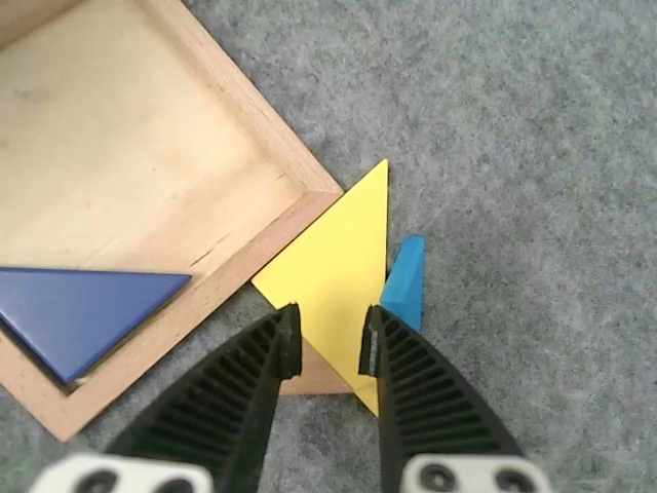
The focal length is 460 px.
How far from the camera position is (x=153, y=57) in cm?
16.6

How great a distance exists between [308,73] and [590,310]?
15.7 cm

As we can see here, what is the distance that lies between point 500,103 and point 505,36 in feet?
0.11

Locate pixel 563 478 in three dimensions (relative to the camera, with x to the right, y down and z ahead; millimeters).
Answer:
(91, 94, 189)

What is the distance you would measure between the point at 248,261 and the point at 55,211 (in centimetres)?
6.4

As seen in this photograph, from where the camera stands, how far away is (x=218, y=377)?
9.9 cm

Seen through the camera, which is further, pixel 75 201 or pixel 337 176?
pixel 337 176

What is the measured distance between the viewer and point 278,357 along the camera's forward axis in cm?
11.7

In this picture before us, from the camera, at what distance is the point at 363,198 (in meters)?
0.17

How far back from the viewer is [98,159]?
0.516 ft

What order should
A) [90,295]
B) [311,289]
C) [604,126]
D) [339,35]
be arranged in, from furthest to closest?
[604,126] > [339,35] > [311,289] > [90,295]

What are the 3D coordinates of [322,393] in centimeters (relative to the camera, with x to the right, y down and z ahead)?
(-0.6, 5.3, 16.9)

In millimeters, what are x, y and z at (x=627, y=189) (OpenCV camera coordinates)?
(136, -27, 219)

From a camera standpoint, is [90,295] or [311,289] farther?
[311,289]

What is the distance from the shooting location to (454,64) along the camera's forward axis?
0.664 ft

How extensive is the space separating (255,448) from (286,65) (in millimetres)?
144

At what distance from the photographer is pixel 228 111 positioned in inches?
6.70

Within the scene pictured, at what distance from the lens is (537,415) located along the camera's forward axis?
0.19 metres

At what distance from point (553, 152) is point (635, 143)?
4.9 centimetres

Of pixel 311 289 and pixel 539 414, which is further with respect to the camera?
pixel 539 414

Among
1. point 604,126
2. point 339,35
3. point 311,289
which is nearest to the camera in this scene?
point 311,289

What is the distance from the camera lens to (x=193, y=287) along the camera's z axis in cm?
15.8

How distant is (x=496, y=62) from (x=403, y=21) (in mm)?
46
